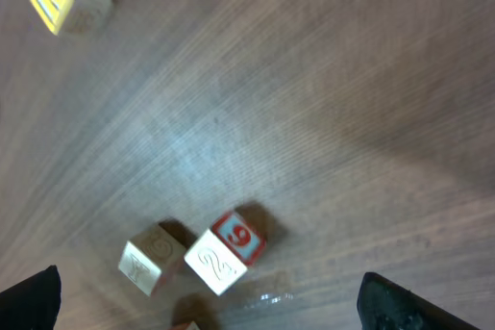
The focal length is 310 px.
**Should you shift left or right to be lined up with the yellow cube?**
The yellow cube? left.

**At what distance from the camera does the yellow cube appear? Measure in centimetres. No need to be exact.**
Close to 18 centimetres.

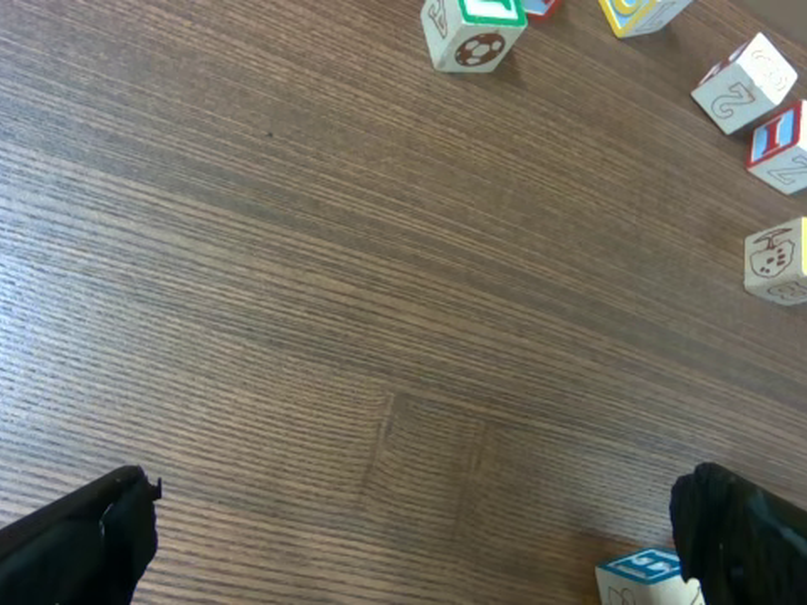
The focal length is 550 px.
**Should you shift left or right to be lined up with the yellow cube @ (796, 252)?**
The yellow cube @ (796, 252)? right.

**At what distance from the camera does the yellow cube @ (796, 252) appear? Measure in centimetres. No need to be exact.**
Close to 25 centimetres.

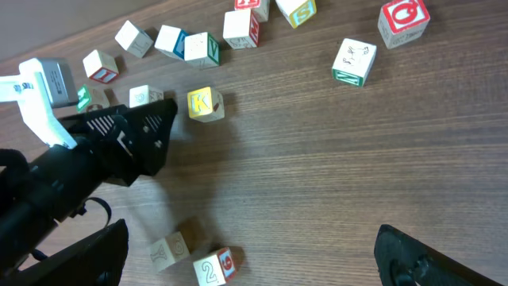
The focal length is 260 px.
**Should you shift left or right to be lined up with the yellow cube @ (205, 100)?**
The yellow cube @ (205, 100)? left.

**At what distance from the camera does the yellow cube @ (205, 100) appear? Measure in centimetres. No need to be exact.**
Close to 28 centimetres.

